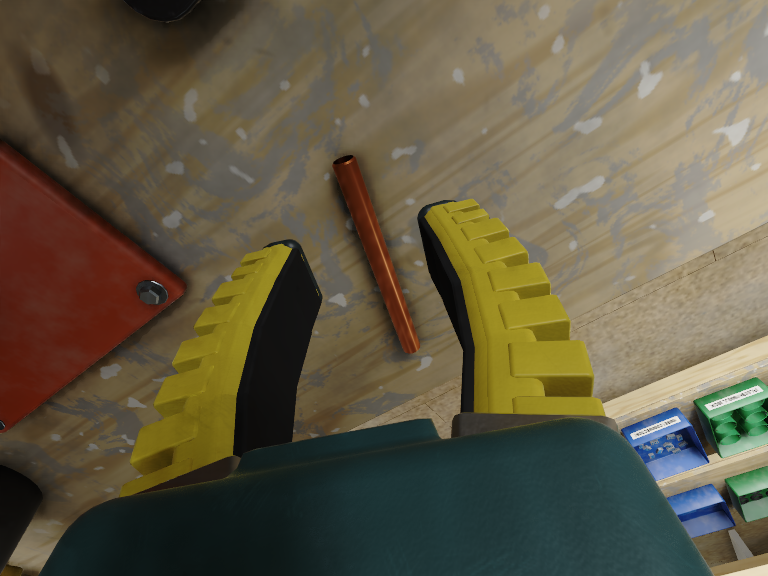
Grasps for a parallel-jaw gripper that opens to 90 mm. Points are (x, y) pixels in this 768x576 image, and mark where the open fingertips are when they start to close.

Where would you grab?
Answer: [[358, 272], [408, 258]]

